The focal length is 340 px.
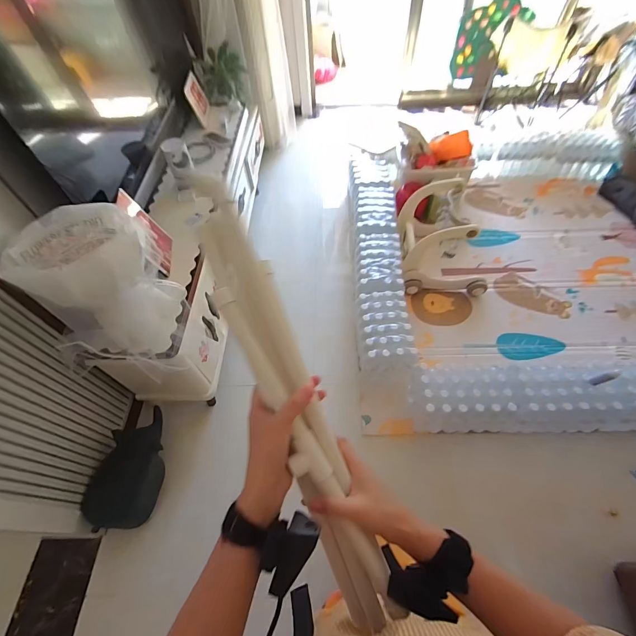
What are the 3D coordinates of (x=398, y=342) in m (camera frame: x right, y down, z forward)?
(0.331, 0.104, 1.364)

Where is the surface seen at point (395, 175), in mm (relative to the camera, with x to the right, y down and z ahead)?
(492, -878, 2146)

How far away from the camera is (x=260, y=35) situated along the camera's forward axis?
203.5 centimetres

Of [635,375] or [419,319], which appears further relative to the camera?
[419,319]

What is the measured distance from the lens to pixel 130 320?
1.049m

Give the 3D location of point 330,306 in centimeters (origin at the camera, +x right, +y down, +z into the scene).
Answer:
(7.2, -5.4, 184.7)

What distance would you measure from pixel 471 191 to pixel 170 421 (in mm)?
2121

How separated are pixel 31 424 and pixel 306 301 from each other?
50.22 inches

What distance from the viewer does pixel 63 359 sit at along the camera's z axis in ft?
3.480

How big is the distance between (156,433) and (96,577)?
0.515 meters

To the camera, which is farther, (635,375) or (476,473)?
(476,473)

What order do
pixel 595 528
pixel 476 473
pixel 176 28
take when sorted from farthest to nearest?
pixel 176 28 → pixel 476 473 → pixel 595 528

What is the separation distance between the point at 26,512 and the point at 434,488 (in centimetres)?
172.0

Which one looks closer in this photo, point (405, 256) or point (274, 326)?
point (274, 326)

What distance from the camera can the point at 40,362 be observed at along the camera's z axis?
103.5 centimetres

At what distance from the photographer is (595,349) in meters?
1.512

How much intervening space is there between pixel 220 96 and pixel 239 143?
1.243ft

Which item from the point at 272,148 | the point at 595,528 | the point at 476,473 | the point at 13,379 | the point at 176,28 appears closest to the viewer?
the point at 13,379

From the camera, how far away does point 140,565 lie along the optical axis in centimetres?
117.5

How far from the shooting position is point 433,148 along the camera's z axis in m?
1.902

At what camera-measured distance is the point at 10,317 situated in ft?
3.152

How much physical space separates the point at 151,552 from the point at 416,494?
4.316 feet

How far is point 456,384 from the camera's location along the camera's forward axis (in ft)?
4.140
